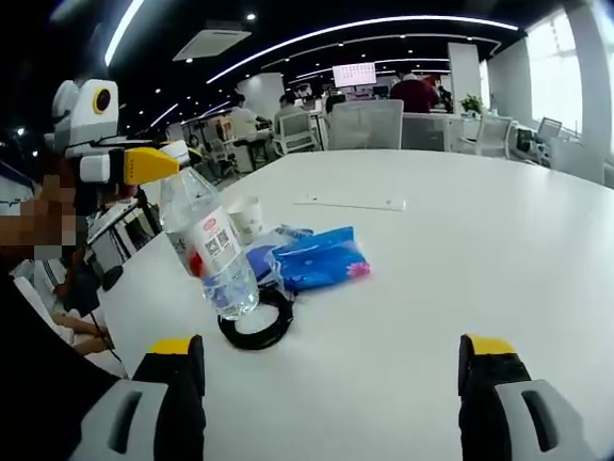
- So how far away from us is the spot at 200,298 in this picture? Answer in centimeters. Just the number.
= 37.3
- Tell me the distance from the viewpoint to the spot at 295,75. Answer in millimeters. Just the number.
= 4947
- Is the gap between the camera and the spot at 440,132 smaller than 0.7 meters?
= no
